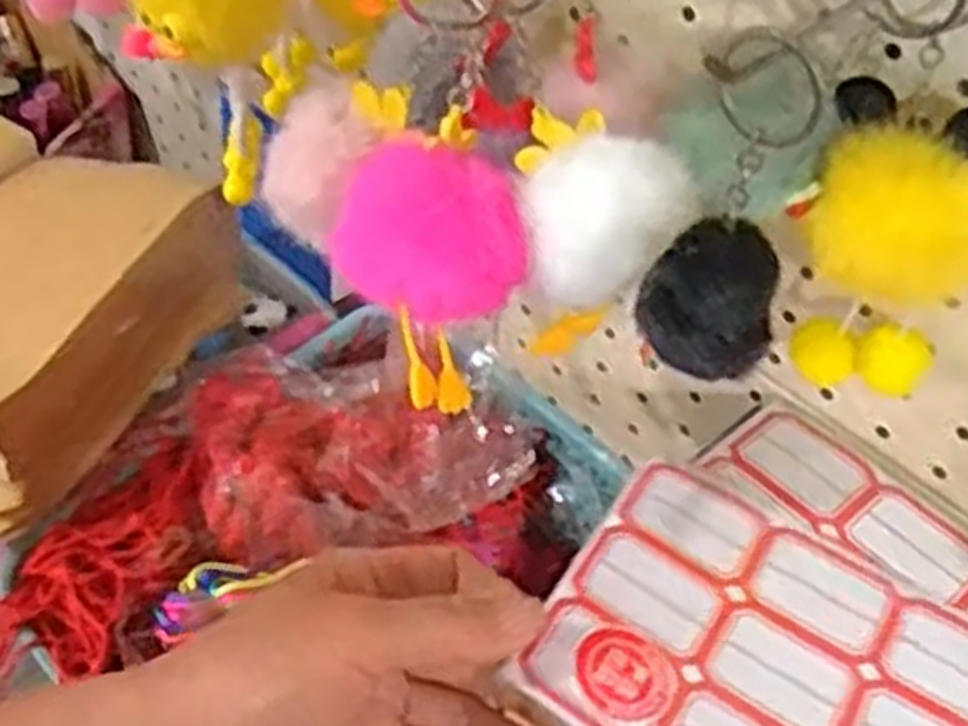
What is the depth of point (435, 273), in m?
0.350
